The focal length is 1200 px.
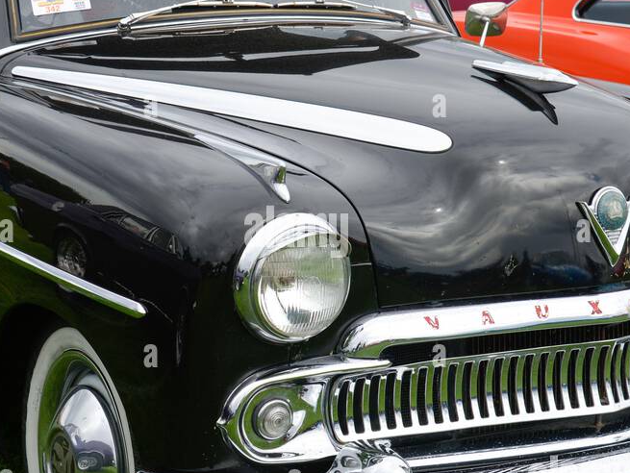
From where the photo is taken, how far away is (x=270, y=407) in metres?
2.31

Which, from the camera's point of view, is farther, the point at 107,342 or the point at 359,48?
the point at 359,48

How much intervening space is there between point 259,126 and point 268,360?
70 centimetres

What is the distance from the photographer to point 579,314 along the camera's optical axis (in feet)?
8.30

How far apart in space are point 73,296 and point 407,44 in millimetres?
1486

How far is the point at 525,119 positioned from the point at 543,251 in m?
0.42

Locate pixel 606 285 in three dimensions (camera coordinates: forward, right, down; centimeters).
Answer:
(263, 63, 11)

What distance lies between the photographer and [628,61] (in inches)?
229

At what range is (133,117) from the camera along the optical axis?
2.78 metres

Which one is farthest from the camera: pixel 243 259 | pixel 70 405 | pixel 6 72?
pixel 6 72

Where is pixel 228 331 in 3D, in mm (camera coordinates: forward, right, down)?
(2286, -165, 181)

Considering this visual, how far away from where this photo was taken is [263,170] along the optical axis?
8.01 ft

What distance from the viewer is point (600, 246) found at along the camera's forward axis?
104 inches

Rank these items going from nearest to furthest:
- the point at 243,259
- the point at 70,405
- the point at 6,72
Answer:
the point at 243,259, the point at 70,405, the point at 6,72

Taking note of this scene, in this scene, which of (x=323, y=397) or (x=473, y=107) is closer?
(x=323, y=397)

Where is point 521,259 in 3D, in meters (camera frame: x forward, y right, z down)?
(2.56, 0.44, 0.05)

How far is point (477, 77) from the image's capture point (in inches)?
125

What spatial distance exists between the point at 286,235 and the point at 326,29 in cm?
145

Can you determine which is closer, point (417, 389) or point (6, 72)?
point (417, 389)

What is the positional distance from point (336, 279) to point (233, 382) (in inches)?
11.2

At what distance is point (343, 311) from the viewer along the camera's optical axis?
7.80 feet

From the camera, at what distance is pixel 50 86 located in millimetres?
3090

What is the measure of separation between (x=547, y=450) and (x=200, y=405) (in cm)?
76
